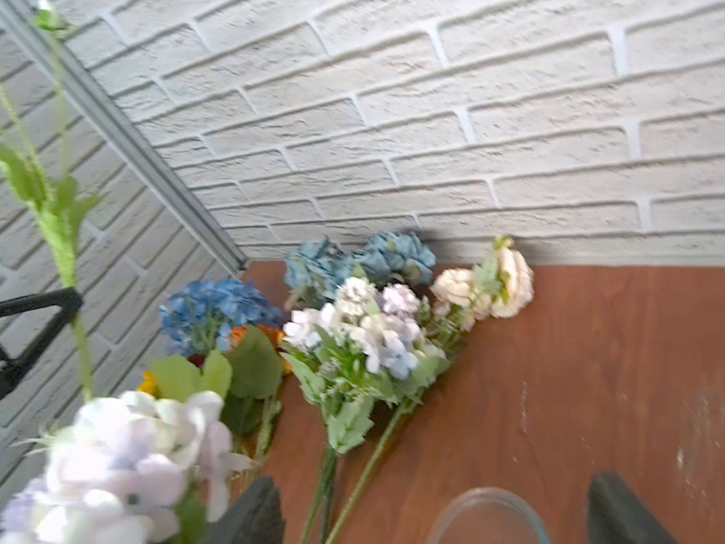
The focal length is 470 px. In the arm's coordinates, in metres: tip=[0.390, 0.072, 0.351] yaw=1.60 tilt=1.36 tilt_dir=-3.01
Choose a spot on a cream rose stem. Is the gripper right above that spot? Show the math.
Cream rose stem: at (406, 409)
Going straight down, the gripper lands: below the picture
Error right in the picture ≈ -0.176 m
Error up in the picture ≈ 0.240 m
Picture right, in the arm's axes = (cos(yaw), sin(yaw)) = (cos(1.60), sin(1.60)) = (-0.029, 1.000)
Picture up, in the arm's axes = (-sin(yaw), cos(yaw)) = (-1.000, -0.029)
Move = error right × picture right + error up × picture up = -0.176 × (-0.029, 1.000) + 0.240 × (-1.000, -0.029) = (-0.235, -0.183) m
Target = tip + move = (0.390, 0.072) + (-0.235, -0.183) = (0.155, -0.111) m
Distance to move = √((-0.235)² + (-0.183)²) = 0.298 m
Lined up (within 0.02 m)? 0.298 ≥ 0.02, so no
